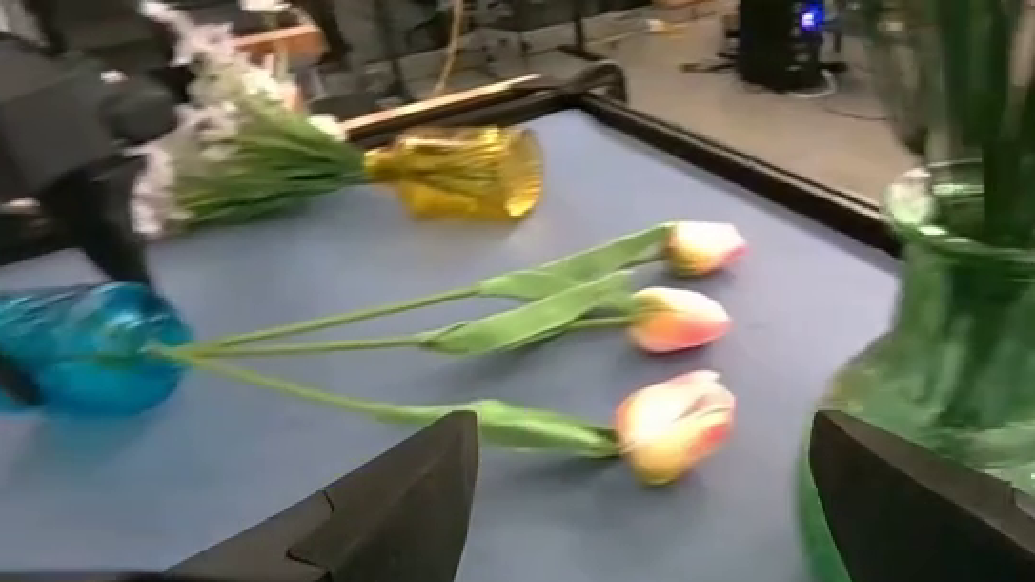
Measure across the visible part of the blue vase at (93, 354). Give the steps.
True size: about 5.8 cm
Edge pixels: (93, 287), (93, 413)
Apparent size = 413 - 287 = 126 px
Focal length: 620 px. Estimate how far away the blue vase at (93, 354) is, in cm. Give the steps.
Depth = focal length * true size / apparent size = 620 * 5.8 / 126 = 28.5 cm
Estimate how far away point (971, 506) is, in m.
0.072
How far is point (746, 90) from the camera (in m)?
3.349
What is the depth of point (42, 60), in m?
0.225
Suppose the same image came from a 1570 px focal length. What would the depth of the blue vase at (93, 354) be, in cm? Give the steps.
Depth = focal length * true size / apparent size = 1570 * 5.8 / 126 = 72.3 cm
